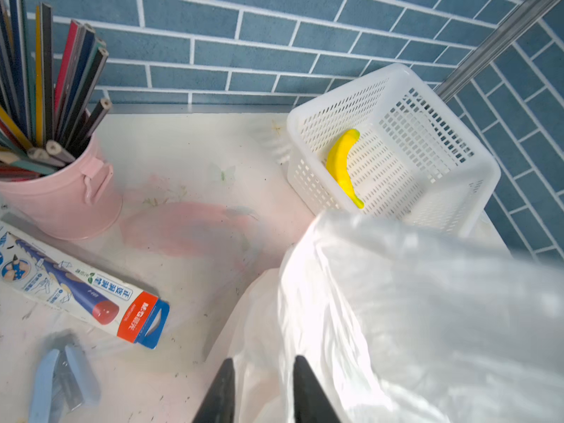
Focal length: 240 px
[request] What is the remaining forward travel for the fingers to reach the banana? Round it.
[reply] 34 centimetres
[request] do i go right to grab the banana?
[reply] yep
